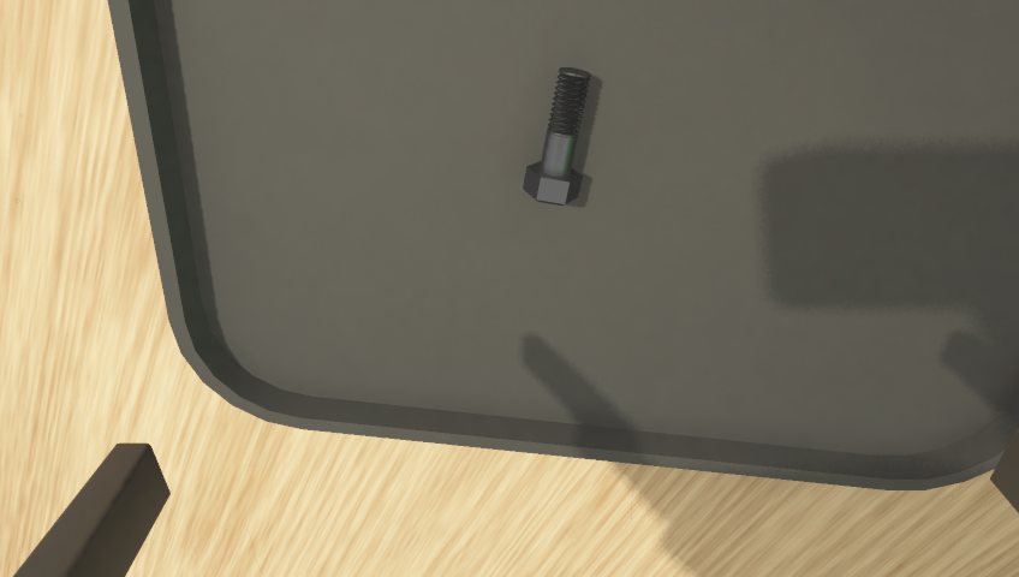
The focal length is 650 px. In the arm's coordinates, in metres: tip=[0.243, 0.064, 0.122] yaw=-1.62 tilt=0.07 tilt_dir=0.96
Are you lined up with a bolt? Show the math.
Bolt: at (560, 143)
Where the gripper would land: (563, 204)
Offset right in the picture ≈ -0.001 m
Offset up in the picture ≈ 0.014 m
Picture right, in the arm's axes = (cos(yaw), sin(yaw)) = (cos(-1.62), sin(-1.62)) = (-0.049, -0.999)
Picture up, in the arm's axes = (-sin(yaw), cos(yaw)) = (0.999, -0.049)
Move = offset right × picture right + offset up × picture up = -0.001 × (-0.049, -0.999) + 0.014 × (0.999, -0.049) = (0.014, 0.000) m
Target = tip + move = (0.243, 0.064) + (0.014, 0.000) = (0.257, 0.064) m
Distance to move = √(0.014² + 0.000²) = 0.014 m
Lined up (within 0.02 m)? 0.014 < 0.02, so yes
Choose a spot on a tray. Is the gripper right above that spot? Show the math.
Tray: at (633, 315)
Where the gripper would land: (563, 204)
Offset right in the picture ≈ 0.023 m
Offset up in the picture ≈ -0.040 m
Picture right, in the arm's axes = (cos(yaw), sin(yaw)) = (cos(-1.62), sin(-1.62)) = (-0.049, -0.999)
Picture up, in the arm's axes = (-sin(yaw), cos(yaw)) = (0.999, -0.049)
Move = offset right × picture right + offset up × picture up = 0.023 × (-0.049, -0.999) + (-0.040) × (0.999, -0.049) = (-0.041, -0.021) m
Target = tip + move = (0.243, 0.064) + (-0.041, -0.021) = (0.202, 0.043) m
Distance to move = √((-0.041)² + (-0.021)²) = 0.046 m
Lined up (within 0.02 m)? 0.046 ≥ 0.02, so no
